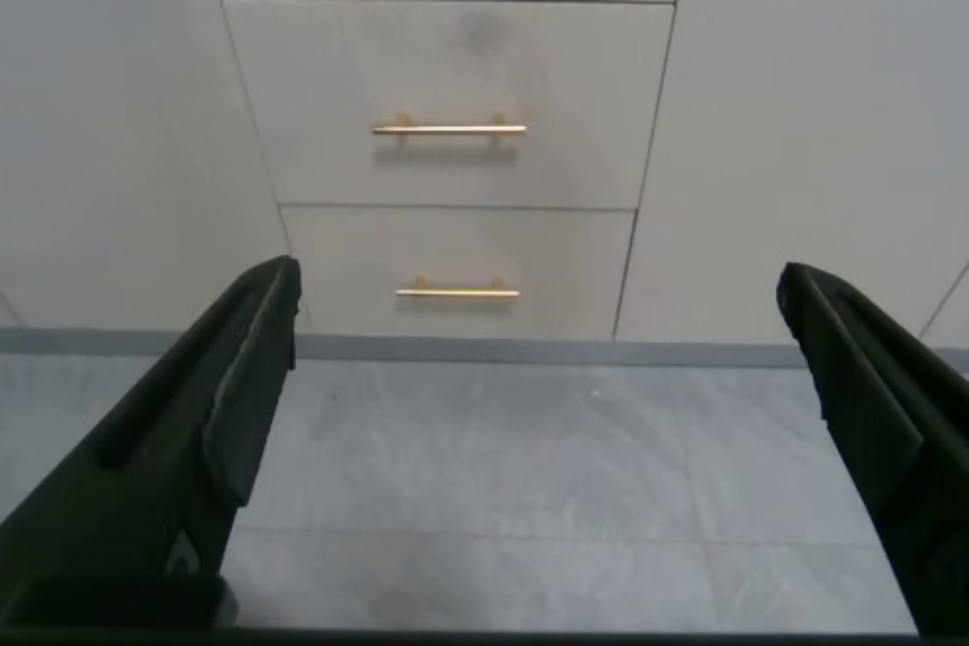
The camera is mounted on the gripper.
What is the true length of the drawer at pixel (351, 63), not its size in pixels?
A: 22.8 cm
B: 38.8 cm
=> B: 38.8 cm
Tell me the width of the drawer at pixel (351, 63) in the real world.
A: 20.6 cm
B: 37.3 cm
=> A: 20.6 cm
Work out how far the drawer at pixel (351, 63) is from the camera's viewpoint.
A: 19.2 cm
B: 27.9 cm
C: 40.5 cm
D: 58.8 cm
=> D: 58.8 cm
